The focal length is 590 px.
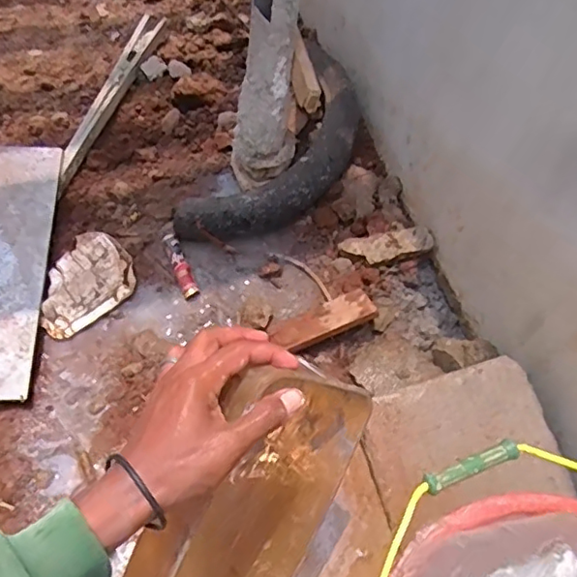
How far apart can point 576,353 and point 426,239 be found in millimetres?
287

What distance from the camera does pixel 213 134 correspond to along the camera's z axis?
1.014m

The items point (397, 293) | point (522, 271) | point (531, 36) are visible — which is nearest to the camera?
point (531, 36)

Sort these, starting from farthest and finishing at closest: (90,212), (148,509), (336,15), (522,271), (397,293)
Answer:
(336,15) → (90,212) → (397,293) → (522,271) → (148,509)

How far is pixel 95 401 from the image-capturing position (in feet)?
2.434

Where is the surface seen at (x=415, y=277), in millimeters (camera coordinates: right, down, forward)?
(182, -16, 839)

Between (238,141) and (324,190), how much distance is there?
0.153 m

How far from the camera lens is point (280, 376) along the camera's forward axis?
391 mm

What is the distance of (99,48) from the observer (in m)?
1.151

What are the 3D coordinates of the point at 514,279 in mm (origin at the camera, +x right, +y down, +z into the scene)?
(273, -11, 709)

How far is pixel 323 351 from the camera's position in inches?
30.16

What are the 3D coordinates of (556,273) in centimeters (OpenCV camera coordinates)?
(28.7, -1.6, 62.9)

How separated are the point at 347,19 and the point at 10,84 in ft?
2.016

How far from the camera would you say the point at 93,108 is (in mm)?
1010

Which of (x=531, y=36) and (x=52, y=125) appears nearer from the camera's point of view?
(x=531, y=36)

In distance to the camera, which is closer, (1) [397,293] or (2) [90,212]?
(1) [397,293]

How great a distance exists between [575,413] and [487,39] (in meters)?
0.423

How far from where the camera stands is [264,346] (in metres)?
0.409

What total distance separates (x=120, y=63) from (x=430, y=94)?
1.928ft

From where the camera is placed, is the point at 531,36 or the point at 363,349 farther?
the point at 363,349

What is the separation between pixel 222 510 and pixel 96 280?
1.452 feet

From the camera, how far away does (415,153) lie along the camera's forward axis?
867 millimetres

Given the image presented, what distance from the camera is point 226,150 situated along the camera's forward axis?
1006mm
